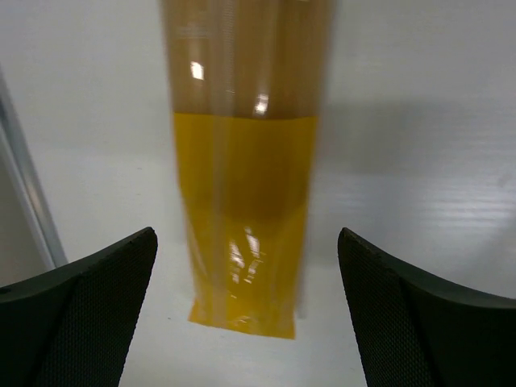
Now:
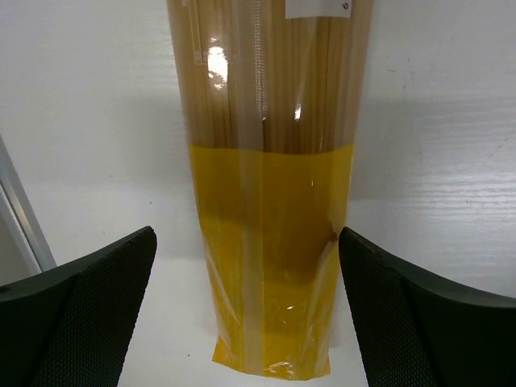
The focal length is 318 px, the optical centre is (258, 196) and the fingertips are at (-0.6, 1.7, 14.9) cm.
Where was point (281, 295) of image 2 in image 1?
[245, 254]
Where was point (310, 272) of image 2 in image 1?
[272, 232]
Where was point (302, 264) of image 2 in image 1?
[264, 226]
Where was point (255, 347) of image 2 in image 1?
[220, 302]
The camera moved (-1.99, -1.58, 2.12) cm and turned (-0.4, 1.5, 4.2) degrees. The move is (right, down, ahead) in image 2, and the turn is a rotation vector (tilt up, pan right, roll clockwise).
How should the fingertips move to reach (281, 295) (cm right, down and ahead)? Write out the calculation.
Same point in image 1: (245, 254)
Lens distortion: small
Without the rotation = (245, 254) rotated by (0.4, -1.5, -4.2) degrees = (241, 253)
Shift in y = 253 - 295 = -42 px
Pixels from centre = 253 - 196 = 57 px
Depth = (focal length · move down - pixels from centre · move ahead) / shift = (318 · (-1.58) - 57 · 2.12) / (-42) = (-502.44 - 120.84) / (-42) = -623.28 / (-42) = 14.8 cm
Right of the camera = (x - centre x) · depth / focal length = (281 - 258) · 14.8 / 318 = 1.1 cm
Down from the camera = (y - centre y) · depth / focal length = (295 - 196) · 14.8 / 318 = 4.6 cm
Offset = (right, down, depth) - fingertips = (1.1, 4.6, 14.8) - (-0.6, 1.7, 14.9) = (1.7, 2.9, -0.1) cm
Between the fingers? maybe
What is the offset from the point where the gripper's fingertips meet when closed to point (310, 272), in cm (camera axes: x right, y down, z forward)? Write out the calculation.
Same point in image 1: (272, 232)
Lens distortion: small
Without the rotation = (272, 232) rotated by (0.4, -1.5, -4.2) degrees = (266, 229)
Shift in x = 266 - 310 = -44 px
Pixels from centre = 266 - 258 = 8 px
Depth = (focal length · move right - pixels from centre · move ahead) / shift = (318 · (-1.99) - 8 · 2.12) / (-44) = (-632.82 - 16.96) / (-44) = -649.78 / (-44) = 14.8 cm
Right of the camera = (x - centre x) · depth / focal length = (310 - 258) · 14.8 / 318 = 2.4 cm
Down from the camera = (y - centre y) · depth / focal length = (272 - 196) · 14.8 / 318 = 3.5 cm
Offset = (right, down, depth) - fingertips = (2.4, 3.5, 14.8) - (-0.6, 1.7, 14.9) = (3.0, 1.8, -0.1) cm
Between the fingers? maybe
